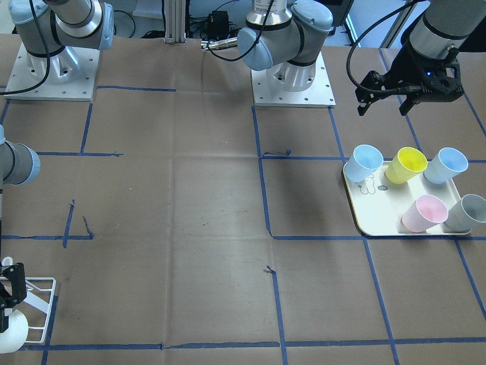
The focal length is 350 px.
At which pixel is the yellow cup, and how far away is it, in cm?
(408, 161), 94.5 cm
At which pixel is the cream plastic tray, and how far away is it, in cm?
(379, 205), 92.2 cm
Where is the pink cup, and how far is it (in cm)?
(428, 210), 87.7 cm
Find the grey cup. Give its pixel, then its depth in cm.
(472, 210), 88.2 cm
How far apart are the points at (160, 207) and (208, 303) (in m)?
0.266
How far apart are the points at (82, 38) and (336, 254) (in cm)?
83.2
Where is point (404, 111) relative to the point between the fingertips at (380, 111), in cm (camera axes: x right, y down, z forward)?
4.4, 0.1, -0.8
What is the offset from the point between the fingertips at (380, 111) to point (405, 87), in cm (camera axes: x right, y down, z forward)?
0.7, -2.9, -7.7
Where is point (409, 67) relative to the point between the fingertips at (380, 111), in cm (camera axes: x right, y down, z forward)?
-2.1, -4.8, -13.6
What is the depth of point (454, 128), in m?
1.072
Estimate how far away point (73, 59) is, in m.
1.064
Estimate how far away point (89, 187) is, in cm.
91.0
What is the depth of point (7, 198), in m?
0.887
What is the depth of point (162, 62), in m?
1.152
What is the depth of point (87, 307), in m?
0.767
